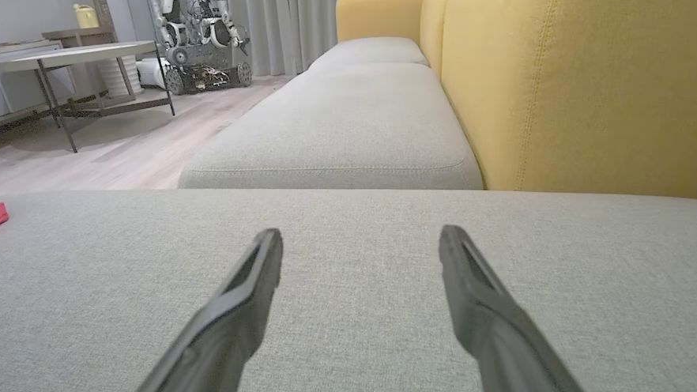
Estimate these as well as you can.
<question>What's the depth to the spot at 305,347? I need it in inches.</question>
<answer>10.0 inches</answer>
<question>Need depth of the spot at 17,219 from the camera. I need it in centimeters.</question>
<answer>48.0 centimeters</answer>
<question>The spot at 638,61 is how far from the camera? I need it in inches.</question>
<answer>19.2 inches</answer>
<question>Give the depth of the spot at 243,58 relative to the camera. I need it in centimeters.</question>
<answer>345.4 centimeters</answer>
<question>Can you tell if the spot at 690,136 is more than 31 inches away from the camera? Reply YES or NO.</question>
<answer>NO</answer>
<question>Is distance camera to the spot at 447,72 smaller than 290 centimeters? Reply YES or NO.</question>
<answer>YES</answer>
